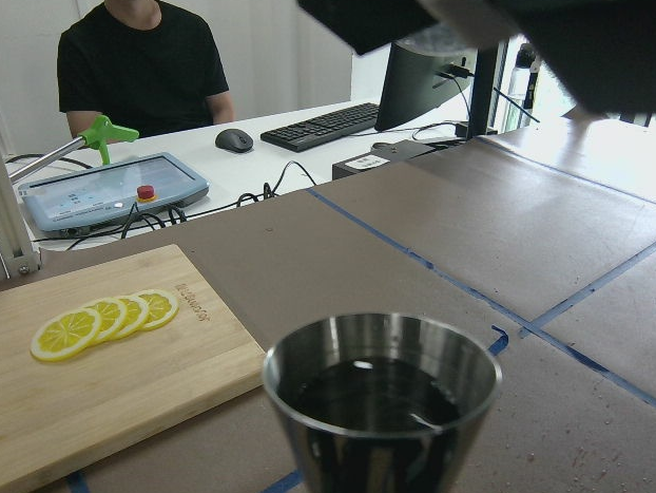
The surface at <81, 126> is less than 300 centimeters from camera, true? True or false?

true

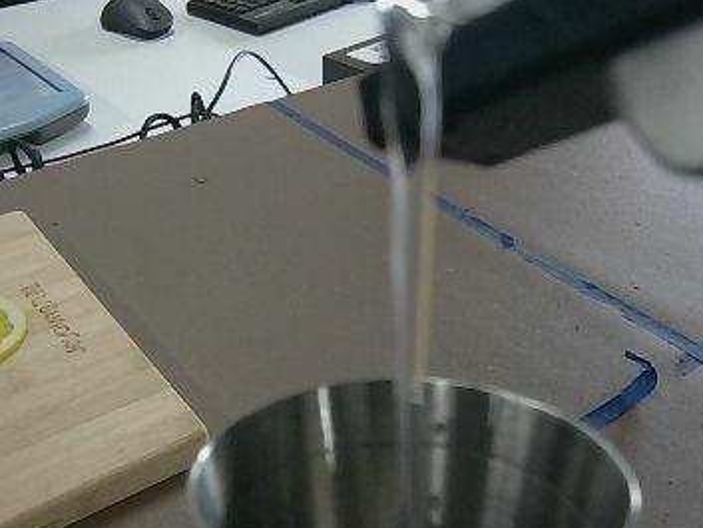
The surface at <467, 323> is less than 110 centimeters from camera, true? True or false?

true

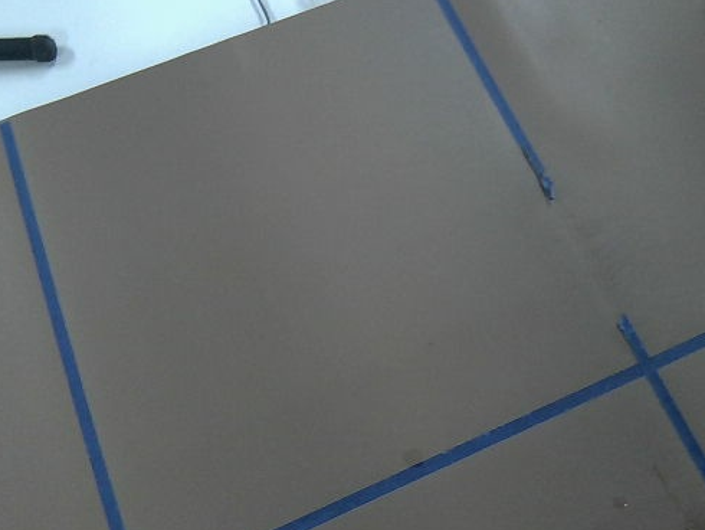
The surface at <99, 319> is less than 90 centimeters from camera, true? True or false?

true

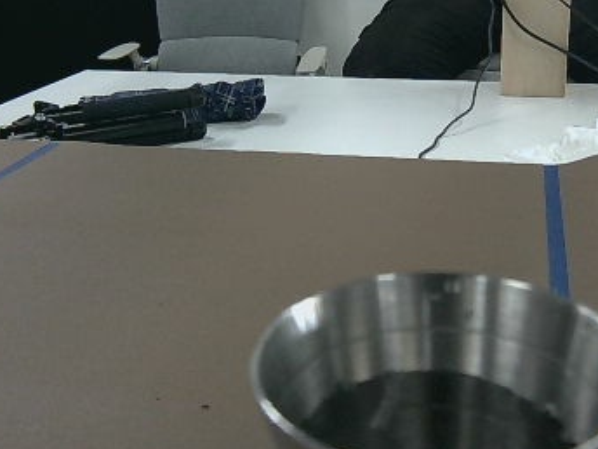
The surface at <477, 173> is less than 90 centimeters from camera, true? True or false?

true

